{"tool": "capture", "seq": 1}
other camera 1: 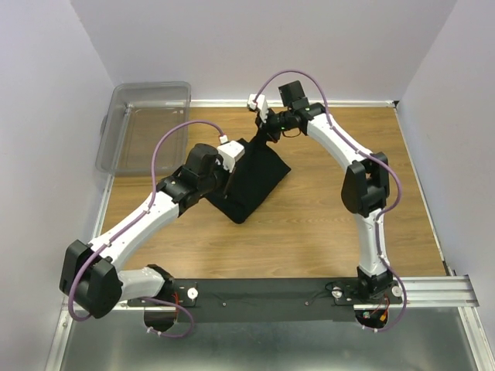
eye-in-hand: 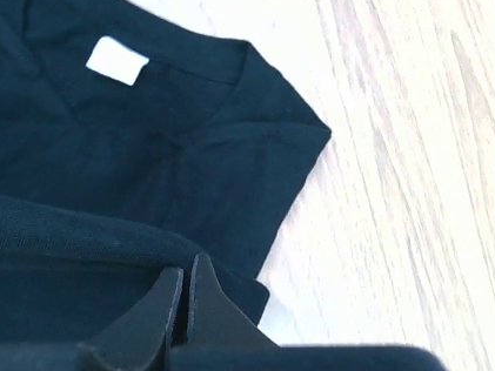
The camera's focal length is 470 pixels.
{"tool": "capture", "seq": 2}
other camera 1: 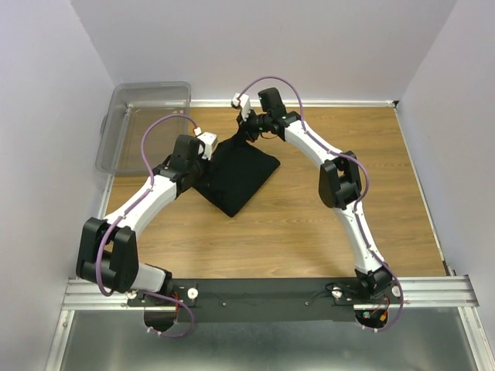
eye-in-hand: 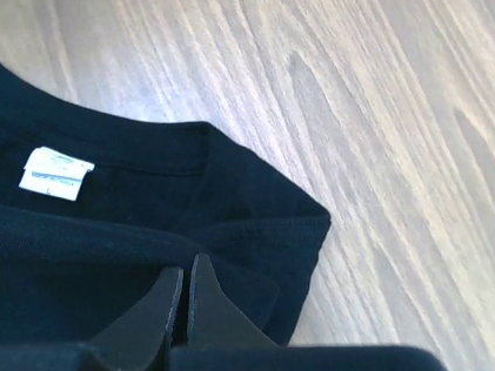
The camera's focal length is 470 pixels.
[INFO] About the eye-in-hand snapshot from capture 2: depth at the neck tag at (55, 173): 243 millimeters
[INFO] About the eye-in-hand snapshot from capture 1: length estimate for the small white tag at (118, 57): 33 millimeters
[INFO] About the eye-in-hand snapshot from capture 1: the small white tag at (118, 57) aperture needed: 22 millimeters
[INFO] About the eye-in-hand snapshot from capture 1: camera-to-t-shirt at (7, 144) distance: 285 millimeters
